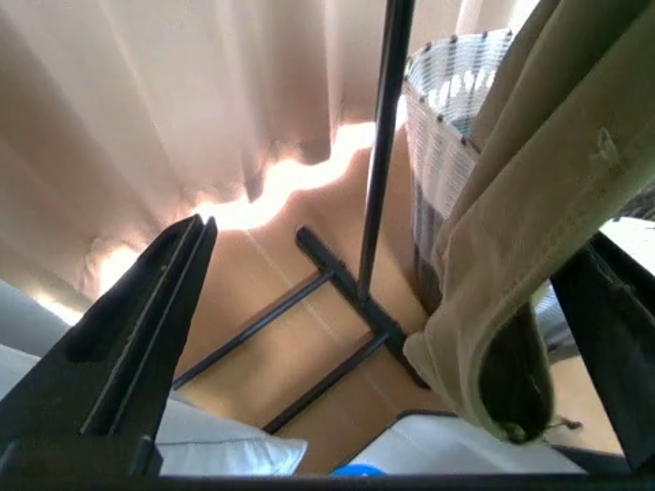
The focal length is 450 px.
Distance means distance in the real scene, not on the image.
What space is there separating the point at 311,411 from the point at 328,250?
290mm

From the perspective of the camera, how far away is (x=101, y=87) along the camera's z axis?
19.28 inches

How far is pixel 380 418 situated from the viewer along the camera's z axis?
72.4cm

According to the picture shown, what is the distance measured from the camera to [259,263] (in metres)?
0.845

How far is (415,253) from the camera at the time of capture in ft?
2.646

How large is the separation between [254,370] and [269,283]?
16.0 cm

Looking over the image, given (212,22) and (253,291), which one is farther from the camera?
(253,291)

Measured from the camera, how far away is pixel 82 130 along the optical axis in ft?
1.711

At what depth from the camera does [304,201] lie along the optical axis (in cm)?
88.9

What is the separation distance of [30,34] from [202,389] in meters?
0.552

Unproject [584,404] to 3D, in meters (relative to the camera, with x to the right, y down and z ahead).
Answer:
(0.442, 0.273, 0.743)

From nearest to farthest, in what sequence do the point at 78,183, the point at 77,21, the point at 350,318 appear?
the point at 77,21 → the point at 78,183 → the point at 350,318

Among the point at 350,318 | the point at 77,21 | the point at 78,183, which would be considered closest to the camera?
the point at 77,21

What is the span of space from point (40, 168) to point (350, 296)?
0.510 meters

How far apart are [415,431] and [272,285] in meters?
0.409

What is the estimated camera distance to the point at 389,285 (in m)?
0.831

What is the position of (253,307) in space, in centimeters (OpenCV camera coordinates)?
(-13.4, 11.2, 81.1)

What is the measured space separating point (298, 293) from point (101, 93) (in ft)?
1.487

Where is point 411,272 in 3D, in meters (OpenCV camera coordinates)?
(0.160, 0.050, 0.838)

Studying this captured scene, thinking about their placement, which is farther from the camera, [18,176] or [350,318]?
[350,318]

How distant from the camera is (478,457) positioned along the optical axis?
49.6 centimetres

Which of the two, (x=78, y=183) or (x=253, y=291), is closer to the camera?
(x=78, y=183)

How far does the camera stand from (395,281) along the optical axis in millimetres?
834
